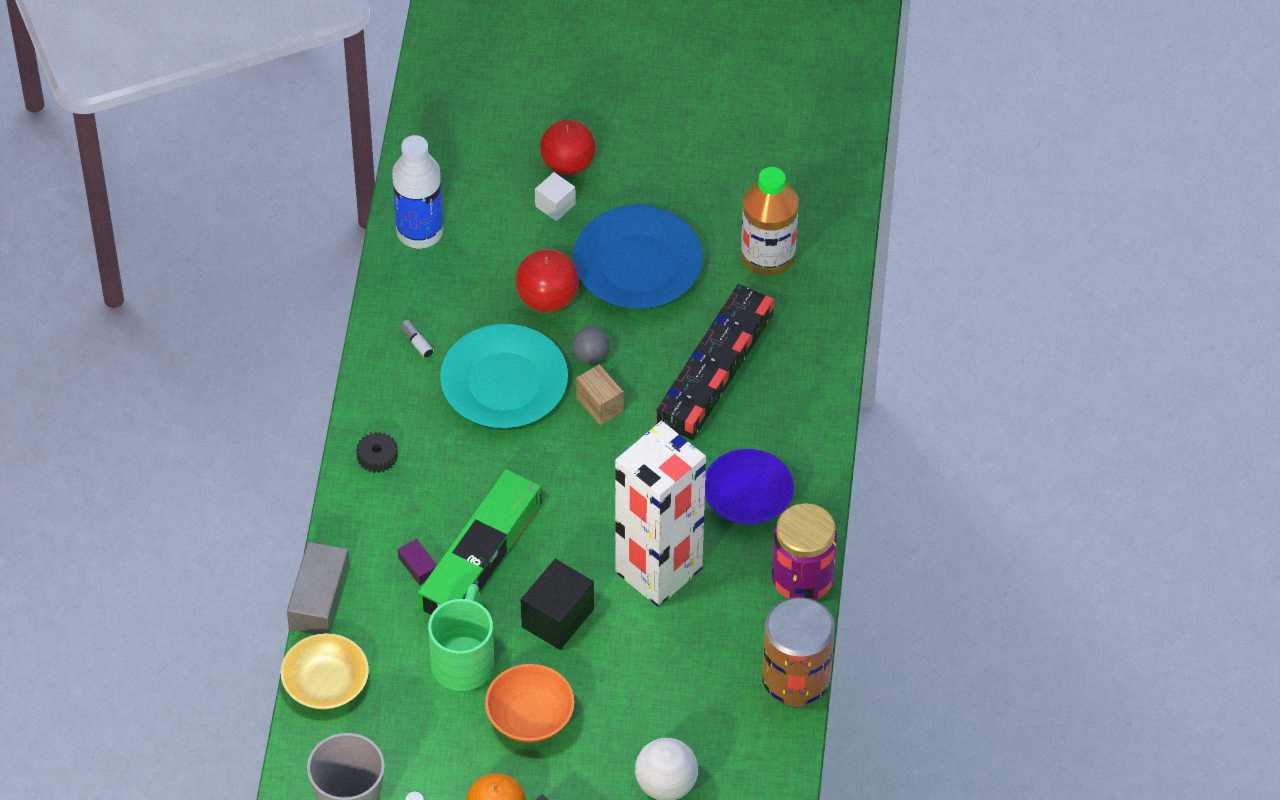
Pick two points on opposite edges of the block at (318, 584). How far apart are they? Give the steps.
Physical size ≈ 9.9 cm
Edges: (305, 631), (330, 546)
Apparent size = √((330 − 305)² + (631 − 546)²) = 89 px
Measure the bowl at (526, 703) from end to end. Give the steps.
Physical size ≈ 9.4 cm
Edges: (485, 703), (573, 703)
Apparent size = 573 − 485 = 88 px
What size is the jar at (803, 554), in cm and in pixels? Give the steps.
Physical size ≈ 10.5 cm
Edges: (800, 596), (808, 503)
Apparent size = √((808 − 800)² + (596 − 503)²) = 93 px
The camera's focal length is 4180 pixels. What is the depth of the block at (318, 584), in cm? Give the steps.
Depth = focal length × physical size ÷ apparent size = 4180 × 9.9 ÷ 89 = 465.0 cm
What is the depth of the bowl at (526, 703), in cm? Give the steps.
Depth = focal length × physical size ÷ apparent size = 4180 × 9.4 ÷ 88 = 446.5 cm
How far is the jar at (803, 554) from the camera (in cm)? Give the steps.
Depth = focal length × physical size ÷ apparent size = 4180 × 10.5 ÷ 93 = 471.9 cm
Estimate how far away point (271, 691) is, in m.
5.53
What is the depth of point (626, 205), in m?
4.89
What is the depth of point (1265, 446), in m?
5.77
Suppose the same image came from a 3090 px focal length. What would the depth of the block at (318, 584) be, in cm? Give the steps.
Depth = focal length × physical size ÷ apparent size = 3090 × 9.9 ÷ 89 = 343.7 cm
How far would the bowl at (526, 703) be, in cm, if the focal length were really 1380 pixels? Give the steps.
Depth = focal length × physical size ÷ apparent size = 1380 × 9.4 ÷ 88 = 147.4 cm
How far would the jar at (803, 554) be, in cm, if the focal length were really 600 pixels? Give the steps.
Depth = focal length × physical size ÷ apparent size = 600 × 10.5 ÷ 93 = 67.7 cm
